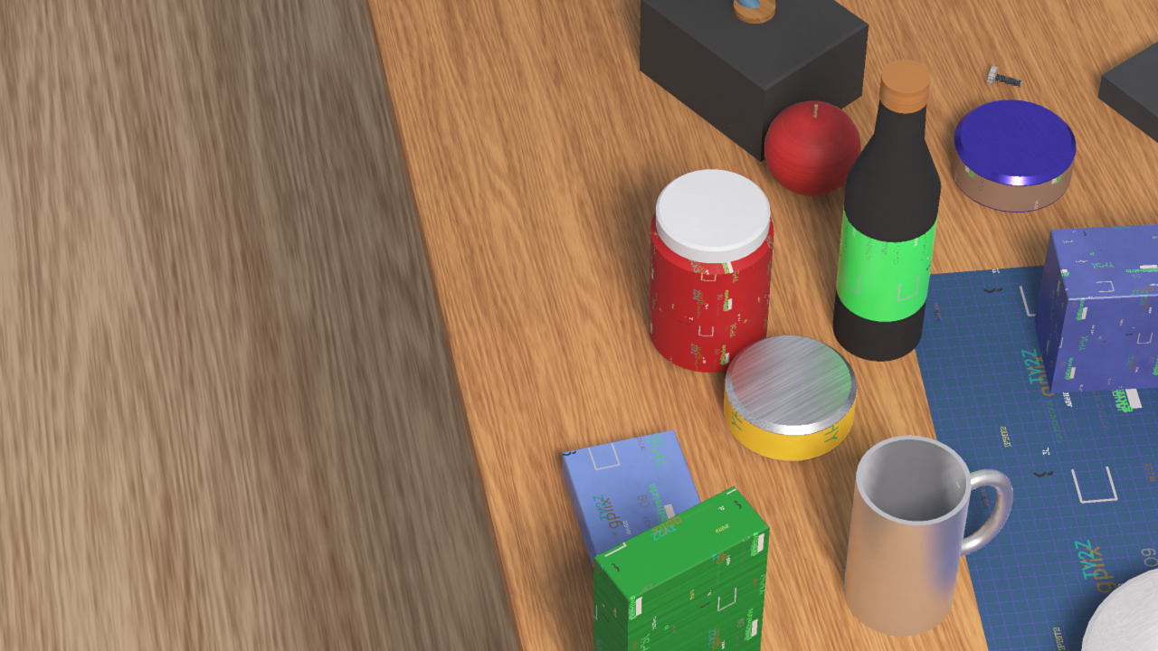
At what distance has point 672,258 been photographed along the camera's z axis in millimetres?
1773

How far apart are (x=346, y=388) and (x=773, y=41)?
43.23 inches

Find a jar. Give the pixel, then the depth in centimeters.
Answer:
(709, 268), 176.6 centimeters

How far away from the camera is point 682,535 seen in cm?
154.8

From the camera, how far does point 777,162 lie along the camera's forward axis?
1.92 metres

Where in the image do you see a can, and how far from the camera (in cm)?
[1012, 155], 192.9 cm

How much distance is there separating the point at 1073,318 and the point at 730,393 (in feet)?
0.73

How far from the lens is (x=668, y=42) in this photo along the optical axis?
6.516 ft

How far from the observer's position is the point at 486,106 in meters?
2.02

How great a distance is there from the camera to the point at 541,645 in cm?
169.9

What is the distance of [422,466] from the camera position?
9.434ft

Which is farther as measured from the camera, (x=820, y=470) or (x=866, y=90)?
(x=866, y=90)

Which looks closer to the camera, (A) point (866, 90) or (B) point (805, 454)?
(B) point (805, 454)

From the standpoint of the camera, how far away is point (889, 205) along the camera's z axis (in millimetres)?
1744

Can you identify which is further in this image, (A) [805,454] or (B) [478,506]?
(B) [478,506]

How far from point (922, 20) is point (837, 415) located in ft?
1.39

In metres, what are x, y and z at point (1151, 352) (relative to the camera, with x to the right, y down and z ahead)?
(0.371, 0.017, 1.806)

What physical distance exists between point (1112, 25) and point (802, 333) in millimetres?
392

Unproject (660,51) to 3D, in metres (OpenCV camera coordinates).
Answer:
(0.059, -0.197, 2.000)
